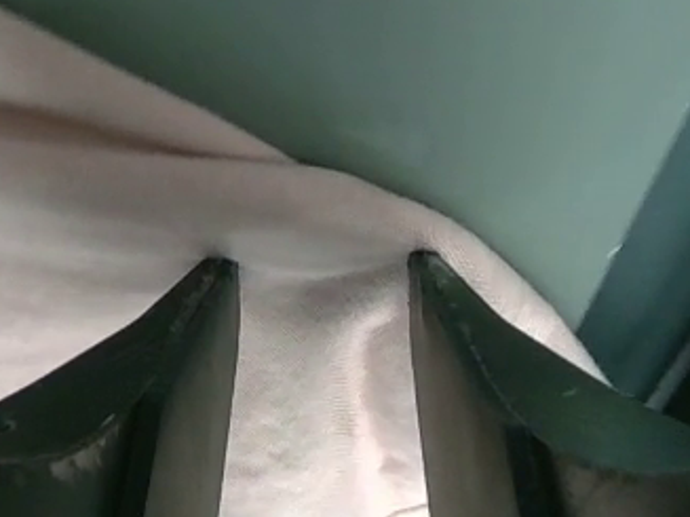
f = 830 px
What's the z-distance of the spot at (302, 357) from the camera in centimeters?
Roughly 16.3 centimetres.

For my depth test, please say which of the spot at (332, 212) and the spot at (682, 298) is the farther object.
The spot at (682, 298).

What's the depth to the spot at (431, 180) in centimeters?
Roughly 14.3 centimetres.

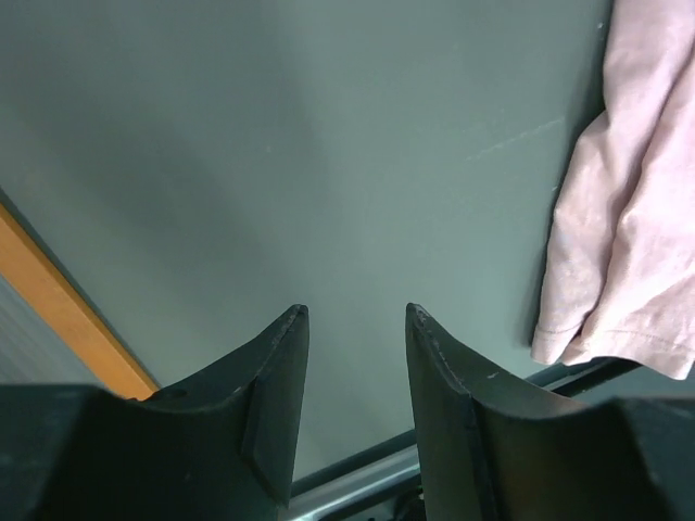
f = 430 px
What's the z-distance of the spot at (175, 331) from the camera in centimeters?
Roughly 26.6 centimetres.

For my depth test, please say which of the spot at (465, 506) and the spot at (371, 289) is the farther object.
The spot at (371, 289).

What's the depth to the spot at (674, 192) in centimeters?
Roughly 27.4 centimetres.

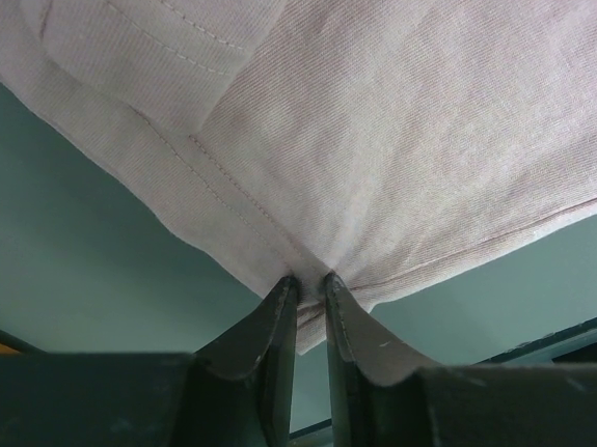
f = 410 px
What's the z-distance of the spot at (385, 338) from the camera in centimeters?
Roughly 8.6 centimetres.

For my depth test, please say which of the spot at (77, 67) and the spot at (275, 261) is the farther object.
The spot at (275, 261).

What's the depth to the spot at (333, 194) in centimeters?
Roughly 12.3 centimetres.

